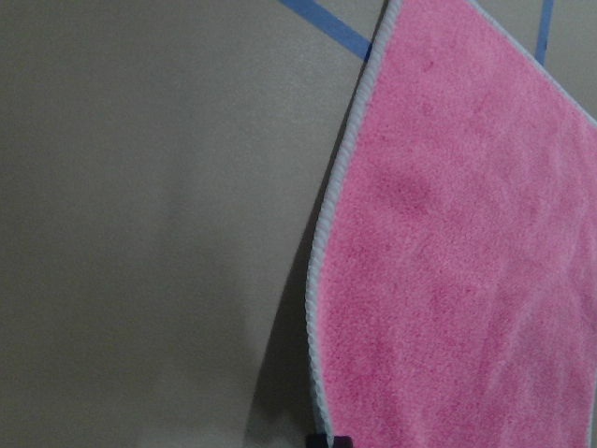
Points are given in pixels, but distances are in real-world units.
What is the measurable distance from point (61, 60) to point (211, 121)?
0.167ft

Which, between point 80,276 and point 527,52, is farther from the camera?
point 527,52

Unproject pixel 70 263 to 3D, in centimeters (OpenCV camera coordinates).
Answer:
(-7.1, 1.2, 13.6)

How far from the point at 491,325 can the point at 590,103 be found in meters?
0.18

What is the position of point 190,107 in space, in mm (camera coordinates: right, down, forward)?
(-39, -42, 157)

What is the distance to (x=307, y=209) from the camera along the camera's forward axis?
180mm

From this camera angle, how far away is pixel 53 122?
135mm

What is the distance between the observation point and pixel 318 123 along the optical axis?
0.18 metres

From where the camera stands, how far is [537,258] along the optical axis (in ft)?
0.83

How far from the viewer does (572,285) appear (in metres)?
0.27

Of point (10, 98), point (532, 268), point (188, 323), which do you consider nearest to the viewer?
point (10, 98)

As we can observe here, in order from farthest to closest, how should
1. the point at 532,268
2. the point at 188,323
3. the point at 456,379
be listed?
the point at 532,268
the point at 456,379
the point at 188,323

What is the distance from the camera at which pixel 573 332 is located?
269 mm

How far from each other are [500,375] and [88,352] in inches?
7.92

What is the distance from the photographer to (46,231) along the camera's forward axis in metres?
0.13

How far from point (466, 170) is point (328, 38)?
9.8cm

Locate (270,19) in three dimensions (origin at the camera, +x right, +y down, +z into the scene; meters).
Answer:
(-0.011, -0.083, 0.175)

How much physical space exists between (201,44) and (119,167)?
0.06 m

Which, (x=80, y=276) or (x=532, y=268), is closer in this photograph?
(x=80, y=276)

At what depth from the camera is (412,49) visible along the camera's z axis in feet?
0.70

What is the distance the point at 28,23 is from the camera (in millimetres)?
133

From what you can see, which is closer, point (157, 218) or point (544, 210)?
point (157, 218)

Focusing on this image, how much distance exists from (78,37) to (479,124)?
19.3cm
